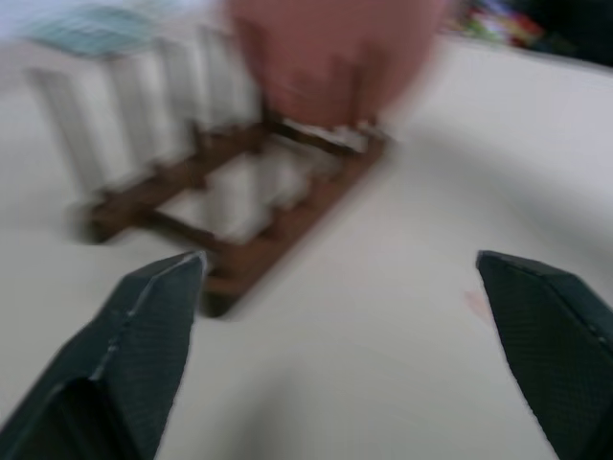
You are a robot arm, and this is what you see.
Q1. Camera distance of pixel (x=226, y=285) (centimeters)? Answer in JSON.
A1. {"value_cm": 19}

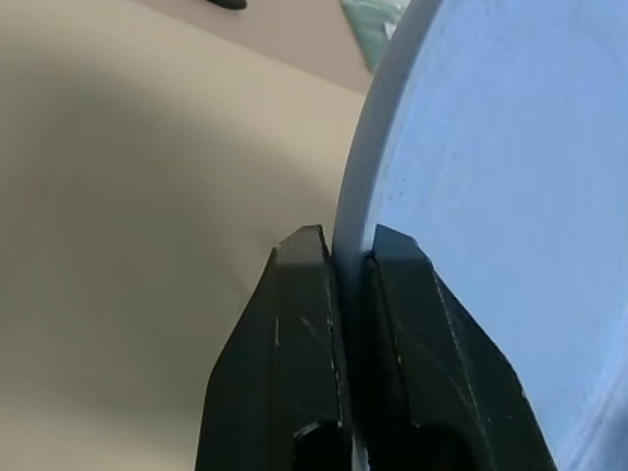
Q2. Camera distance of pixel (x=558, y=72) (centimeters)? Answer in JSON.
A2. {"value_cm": 15}

